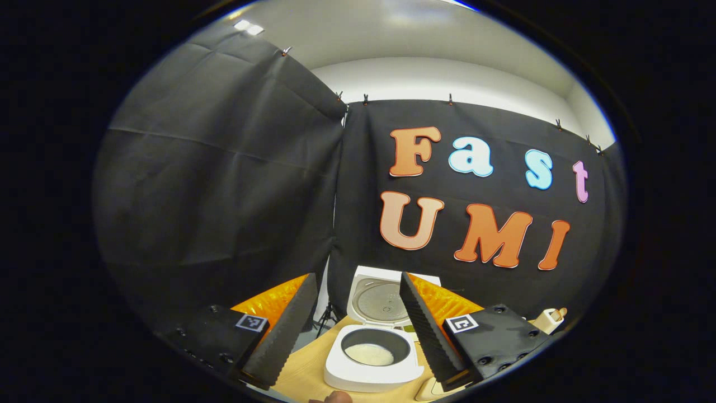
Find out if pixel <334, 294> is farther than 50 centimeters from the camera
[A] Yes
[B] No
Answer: A
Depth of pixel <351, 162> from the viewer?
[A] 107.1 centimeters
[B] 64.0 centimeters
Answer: A
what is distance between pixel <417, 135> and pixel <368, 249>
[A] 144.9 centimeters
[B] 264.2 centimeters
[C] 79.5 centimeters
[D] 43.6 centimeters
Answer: C
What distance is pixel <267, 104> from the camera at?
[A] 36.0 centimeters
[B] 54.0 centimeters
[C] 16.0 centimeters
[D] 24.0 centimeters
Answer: B
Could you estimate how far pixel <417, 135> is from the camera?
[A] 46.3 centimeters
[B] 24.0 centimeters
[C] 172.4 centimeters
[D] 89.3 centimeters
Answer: D
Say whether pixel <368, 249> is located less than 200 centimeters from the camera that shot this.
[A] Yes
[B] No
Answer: A
